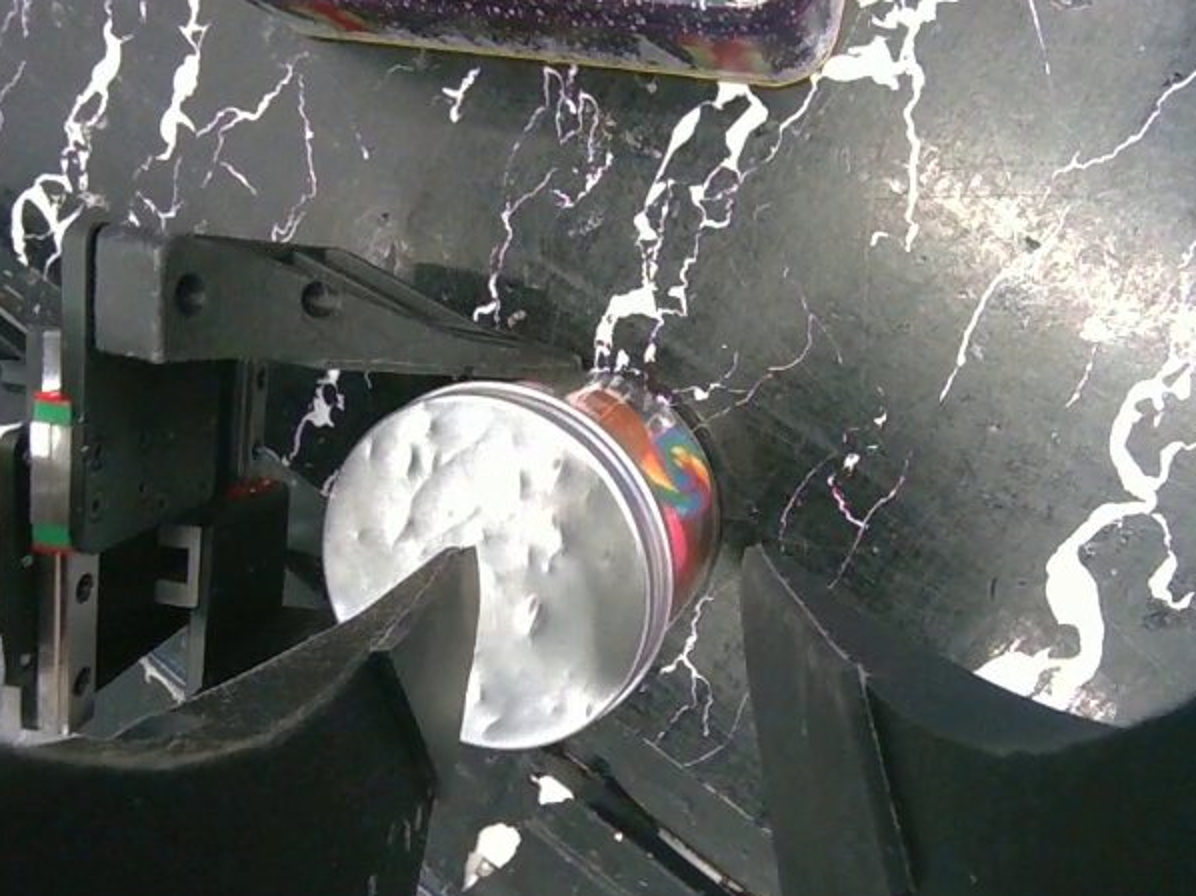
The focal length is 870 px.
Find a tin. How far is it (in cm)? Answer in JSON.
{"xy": [545, 475], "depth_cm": 18.1}
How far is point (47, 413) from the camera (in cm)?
15.4
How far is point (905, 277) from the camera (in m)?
0.22
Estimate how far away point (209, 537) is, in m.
0.19
